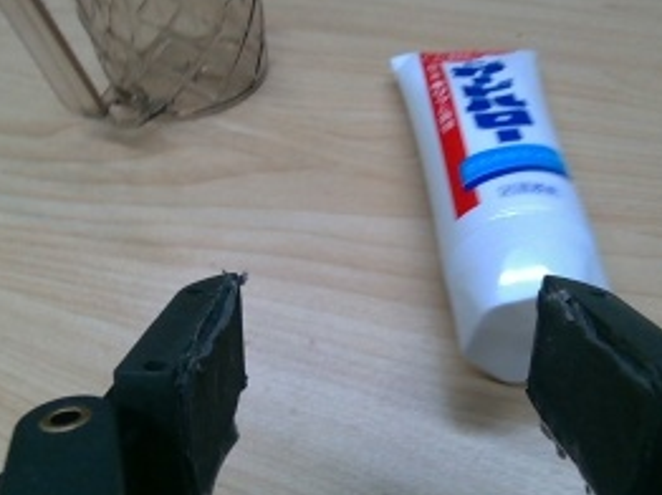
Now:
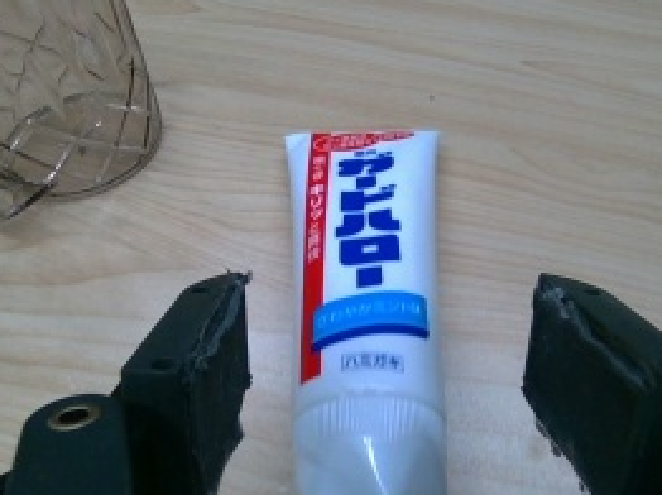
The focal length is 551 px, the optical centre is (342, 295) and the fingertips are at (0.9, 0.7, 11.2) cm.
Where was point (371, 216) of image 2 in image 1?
[496, 99]
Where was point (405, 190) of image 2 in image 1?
[522, 82]
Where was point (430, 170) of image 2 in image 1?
[539, 74]
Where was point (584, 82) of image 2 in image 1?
out of view
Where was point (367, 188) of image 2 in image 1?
[485, 83]
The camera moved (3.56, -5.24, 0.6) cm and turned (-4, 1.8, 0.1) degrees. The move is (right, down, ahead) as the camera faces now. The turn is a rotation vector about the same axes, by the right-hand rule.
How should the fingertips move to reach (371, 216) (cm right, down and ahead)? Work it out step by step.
Match in image 1: (496, 99)
Lens distortion: small
Corrected for the turn = (496, 99) rotated by (4, -1.8, -0.1) degrees = (481, 56)
Parallax in y = 56 - 216 = -160 px
Pixels from centre = 56 - 295 = -239 px
Depth = (focal length * move down - pixels from centre * move ahead) / parallax = (551 * (-5.24) - (-239) * 0.6) / (-160) = (-2887.24 - (-143.4)) / (-160) = -2743.84 / (-160) = 17.1 cm
Right of the camera = (x - centre x) * depth / focal length = (371 - 342) * 17.1 / 551 = 0.9 cm
Down from the camera = (y - centre y) * depth / focal length = (216 - 295) * 17.1 / 551 = -2.5 cm
From the fingertips = (right, down, depth) - fingertips = (0.9, -2.5, 17.1) - (0.9, 0.7, 11.2) = (0.0, -3.2, 5.9) cm
Between the fingers? no
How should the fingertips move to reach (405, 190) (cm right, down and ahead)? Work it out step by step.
Match in image 1: (522, 82)
Lens distortion: small
Corrected for the turn = (522, 82) rotated by (4, -1.8, -0.1) degrees = (508, 39)
Parallax in y = 39 - 190 = -151 px
Pixels from centre = 39 - 295 = -256 px
Depth = (focal length * move down - pixels from centre * move ahead) / parallax = (551 * (-5.24) - (-256) * 0.6) / (-151) = (-2887.24 - (-153.6)) / (-151) = -2733.64 / (-151) = 18.1 cm
Right of the camera = (x - centre x) * depth / focal length = (405 - 342) * 18.1 / 551 = 2.1 cm
Down from the camera = (y - centre y) * depth / focal length = (190 - 295) * 18.1 / 551 = -3.4 cm
From the fingertips = (right, down, depth) - fingertips = (2.1, -3.4, 18.1) - (0.9, 0.7, 11.2) = (1.2, -4.1, 6.9) cm
Between the fingers? no
